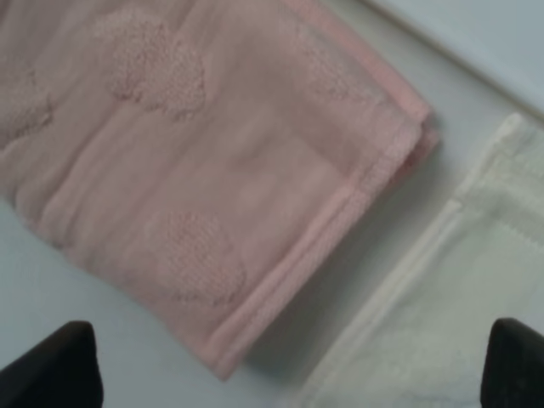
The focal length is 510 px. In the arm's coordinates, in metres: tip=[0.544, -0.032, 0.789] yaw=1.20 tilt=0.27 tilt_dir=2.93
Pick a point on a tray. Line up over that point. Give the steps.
Tray: at (477, 35)
Going straight down, the gripper lands at: (290, 281)
Gap right in the picture ~ 0.067 m
Gap up in the picture ~ 0.083 m
Picture right, in the arm's axes = (cos(yaw), sin(yaw)) = (cos(1.20), sin(1.20)) = (0.362, 0.932)
Picture up, in the arm's axes = (-sin(yaw), cos(yaw)) = (-0.932, 0.362)
Move = gap right * picture right + gap up * picture up = 0.067 * (0.362, 0.932) + 0.083 * (-0.932, 0.362) = (-0.053, 0.092) m
Goal = tip + move = (0.544, -0.032) + (-0.053, 0.092) = (0.491, 0.060) m
Length of the move = sqrt((-0.053)**2 + 0.092**2) = 0.106 m
Lined up already (within 0.02 m)? 0.106 >= 0.02, so no
